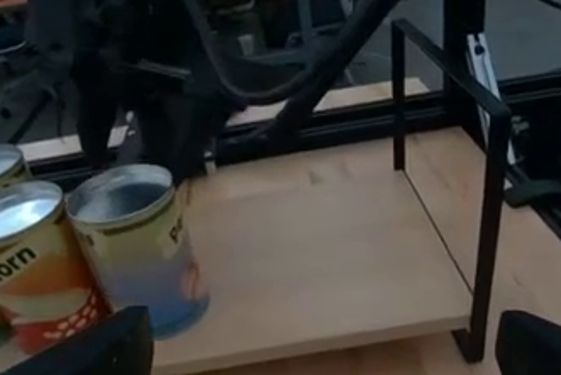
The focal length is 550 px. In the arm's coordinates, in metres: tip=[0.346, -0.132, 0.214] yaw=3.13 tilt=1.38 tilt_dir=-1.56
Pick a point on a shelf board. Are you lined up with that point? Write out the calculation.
Shelf board: pixel (336, 257)
Going straight down, the gripper lands: below the image
Error right in the image ≈ 0.009 m
Error up in the image ≈ 0.267 m
Image right, in the arm's axes = (cos(yaw), sin(yaw)) = (cos(3.13), sin(3.13)) = (-1.000, 0.012)
Image up, in the arm's axes = (-sin(yaw), cos(yaw)) = (-0.012, -1.000)
Move = error right · image right + error up · image up = 0.009 · (-1.000, 0.012) + 0.267 · (-0.012, -1.000) = (-0.012, -0.267) m
Goal = tip + move = (0.346, -0.132) + (-0.012, -0.267) = (0.334, -0.399) m
Length of the move = √((-0.012)² + (-0.267)²) = 0.267 m
Lined up (within 0.02 m)? 0.267 ≥ 0.02, so no
